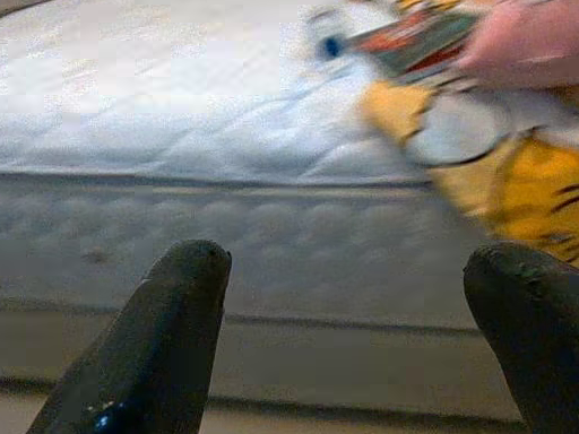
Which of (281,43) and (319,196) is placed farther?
(281,43)

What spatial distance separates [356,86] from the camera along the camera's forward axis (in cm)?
52.1

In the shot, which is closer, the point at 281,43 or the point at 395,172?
the point at 395,172

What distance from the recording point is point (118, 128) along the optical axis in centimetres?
55.3

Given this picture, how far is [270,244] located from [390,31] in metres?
0.327

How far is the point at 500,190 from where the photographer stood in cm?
41.2

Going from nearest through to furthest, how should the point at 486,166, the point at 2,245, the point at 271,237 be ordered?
the point at 486,166
the point at 271,237
the point at 2,245

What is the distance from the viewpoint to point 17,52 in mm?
831

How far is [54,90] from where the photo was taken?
64.3 centimetres

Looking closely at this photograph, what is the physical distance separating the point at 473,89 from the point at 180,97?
1.132ft

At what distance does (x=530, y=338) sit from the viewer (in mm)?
74

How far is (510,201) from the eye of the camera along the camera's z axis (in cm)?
40.8

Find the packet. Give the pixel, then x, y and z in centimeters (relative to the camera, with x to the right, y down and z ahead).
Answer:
[417,35], at (15.7, -22.3, 55.4)

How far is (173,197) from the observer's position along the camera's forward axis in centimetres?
53.5

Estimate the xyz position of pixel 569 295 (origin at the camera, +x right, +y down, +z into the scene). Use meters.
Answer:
(0.043, 0.012, 0.068)

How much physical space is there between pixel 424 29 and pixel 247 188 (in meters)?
0.294

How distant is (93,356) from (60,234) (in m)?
0.602

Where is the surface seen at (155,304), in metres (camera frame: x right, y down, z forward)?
(-0.020, 0.013, 0.071)
